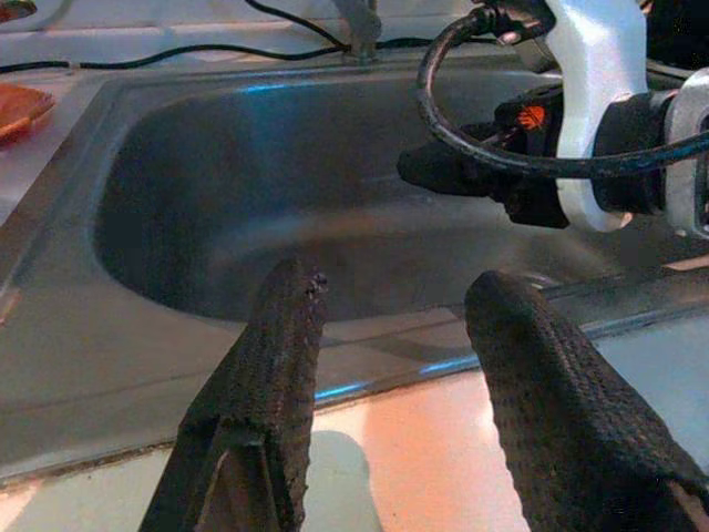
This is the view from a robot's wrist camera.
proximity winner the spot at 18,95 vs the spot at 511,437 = spot at 511,437
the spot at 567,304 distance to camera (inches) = 6.7
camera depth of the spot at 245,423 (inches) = 2.4
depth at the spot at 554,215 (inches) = 7.5
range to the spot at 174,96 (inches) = 14.6
